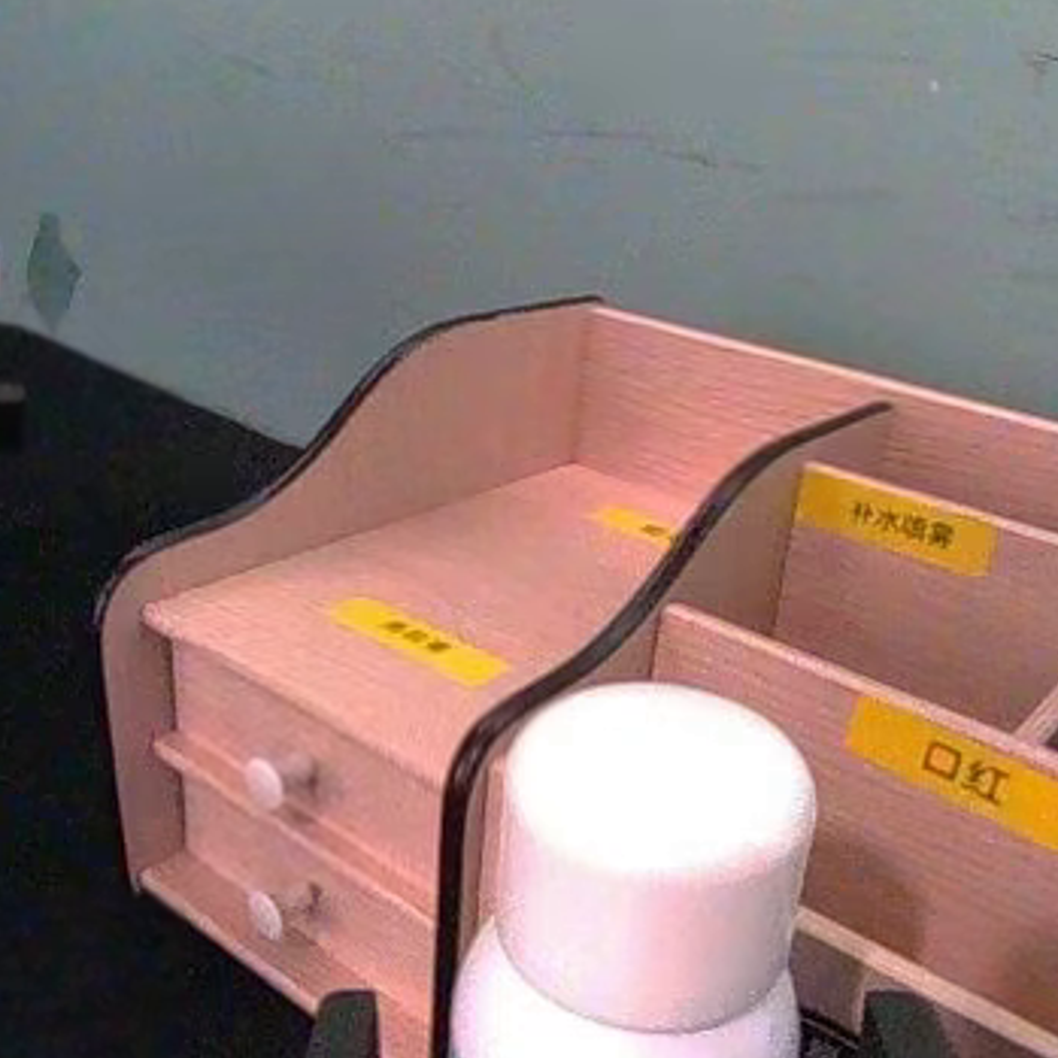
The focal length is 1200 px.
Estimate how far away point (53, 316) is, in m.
0.776
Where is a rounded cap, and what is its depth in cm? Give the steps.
Pixel: (656, 829)
Edge pixels: (501, 841), (800, 872)
Span in the image = sqrt((800 - 501)**2 + (872 - 841)**2) = 301 px
Actual span ~ 3.3 cm
Distance = focal length * actual span / span in the image = 1200 * 3.3 / 301 = 13.2 cm
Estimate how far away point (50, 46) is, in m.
0.683
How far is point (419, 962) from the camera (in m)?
0.270
